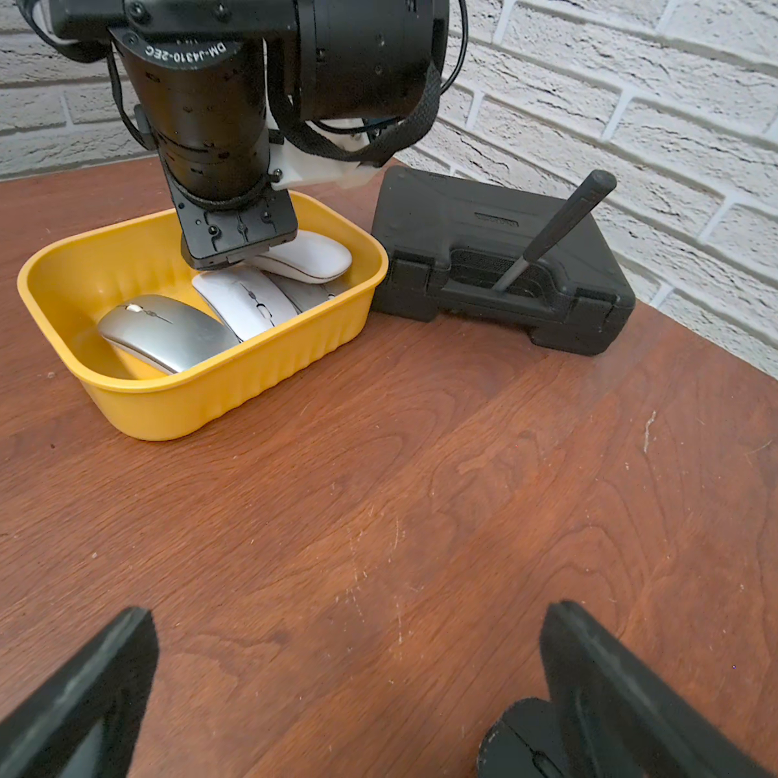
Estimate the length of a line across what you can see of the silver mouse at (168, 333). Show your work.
Real size ≈ 5.5 cm
Edge pixels: (152, 365), (185, 303)
Size in pixels = sqrt((185 - 152)^2 + (365 - 303)^2) = 70 px
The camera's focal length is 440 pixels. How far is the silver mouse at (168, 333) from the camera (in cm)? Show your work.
Depth = focal length * real size / size in pixels = 440 * 5.5 / 70 = 34.6 cm
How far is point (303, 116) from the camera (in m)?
0.218
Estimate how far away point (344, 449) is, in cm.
29.9
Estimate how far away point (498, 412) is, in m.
0.344
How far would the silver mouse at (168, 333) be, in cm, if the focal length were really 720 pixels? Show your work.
Depth = focal length * real size / size in pixels = 720 * 5.5 / 70 = 56.6 cm
